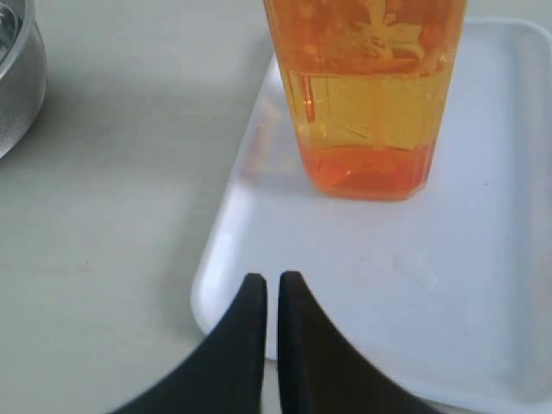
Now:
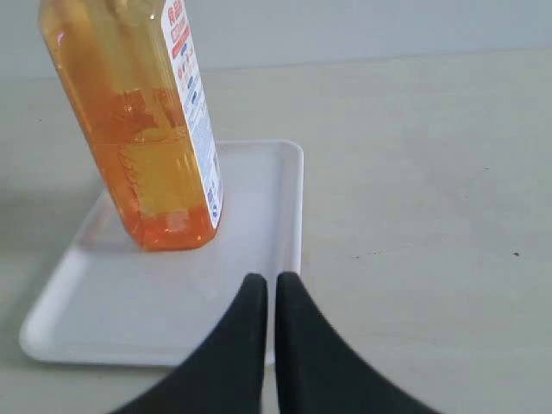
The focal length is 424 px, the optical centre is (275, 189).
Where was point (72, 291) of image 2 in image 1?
[240, 243]
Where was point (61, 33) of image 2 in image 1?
out of view
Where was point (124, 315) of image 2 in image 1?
[310, 291]
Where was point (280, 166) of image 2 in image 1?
[517, 70]
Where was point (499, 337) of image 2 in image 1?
out of view
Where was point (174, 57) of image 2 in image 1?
out of view
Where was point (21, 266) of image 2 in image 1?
[176, 194]
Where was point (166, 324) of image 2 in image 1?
[369, 318]
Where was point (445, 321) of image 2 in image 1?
out of view
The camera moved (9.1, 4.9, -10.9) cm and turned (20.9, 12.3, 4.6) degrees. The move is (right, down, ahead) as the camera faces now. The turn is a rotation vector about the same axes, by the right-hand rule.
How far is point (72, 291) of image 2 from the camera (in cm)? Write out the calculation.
Match in image 1: (240, 243)
Lens distortion: small
Corrected for the turn = (240, 243) rotated by (-20.9, -12.3, -4.6) degrees = (146, 431)
Disparity in y = 431 − 291 = 140 px
Pixels from centre = 431 − 189 = 242 px
Depth = (focal length × move down − pixels from centre × move ahead) ÷ disparity = (424 × 4.9 − 242 × (-10.9)) ÷ 140 = (2077.6 − (-2637.8)) ÷ 140 = 4715.4 ÷ 140 = 33.7 cm
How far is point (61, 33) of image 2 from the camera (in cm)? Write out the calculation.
Match in image 1: out of view, so can't triangulate
Depth ≈ 25.4 cm
